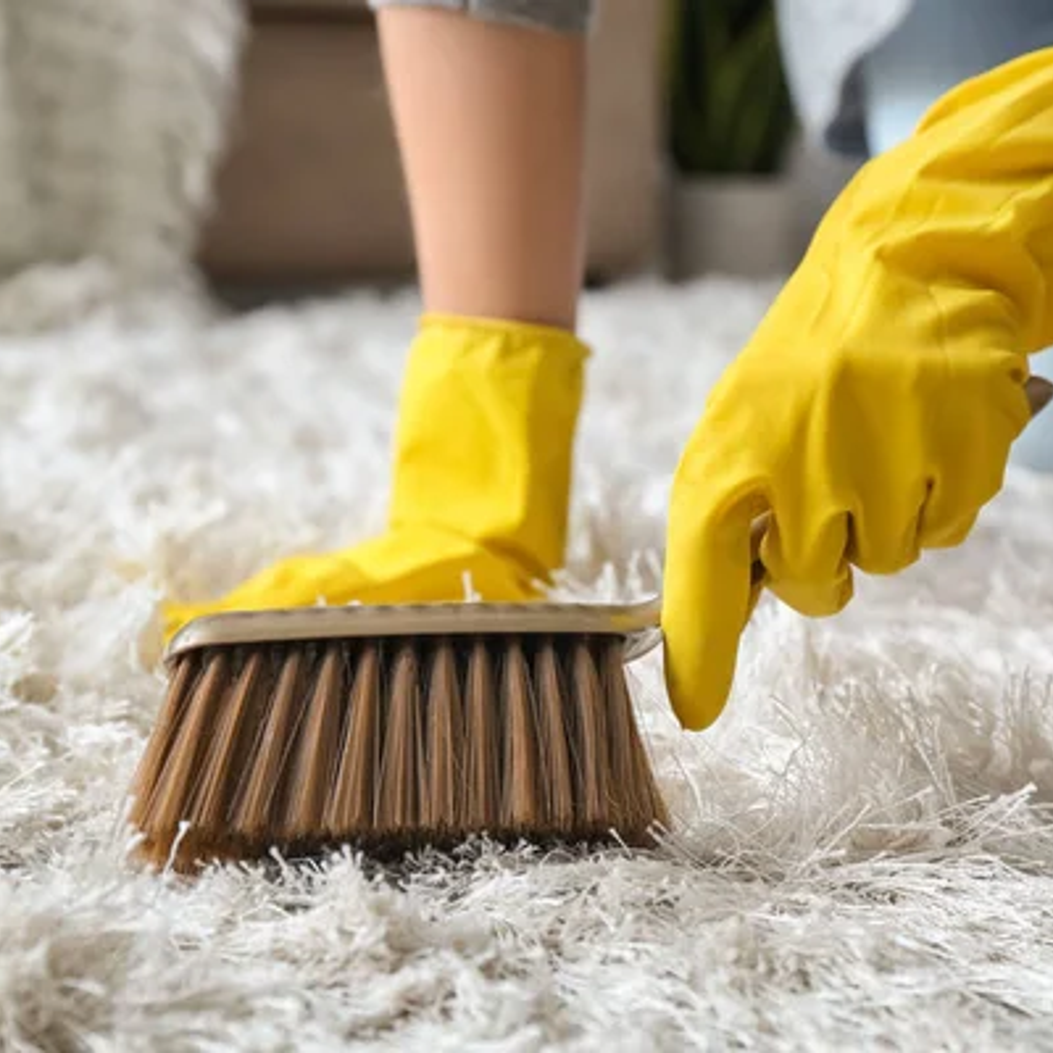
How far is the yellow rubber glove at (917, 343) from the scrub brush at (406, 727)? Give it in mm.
Approx. 182 mm
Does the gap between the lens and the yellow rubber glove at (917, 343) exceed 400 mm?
Yes
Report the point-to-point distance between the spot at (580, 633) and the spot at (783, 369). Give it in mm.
Approx. 99 mm
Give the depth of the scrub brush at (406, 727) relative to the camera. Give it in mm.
Approx. 681 mm
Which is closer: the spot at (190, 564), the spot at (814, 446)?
The spot at (814, 446)
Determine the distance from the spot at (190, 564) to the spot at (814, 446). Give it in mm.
Approx. 315 mm
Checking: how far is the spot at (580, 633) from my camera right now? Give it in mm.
Approx. 708 mm
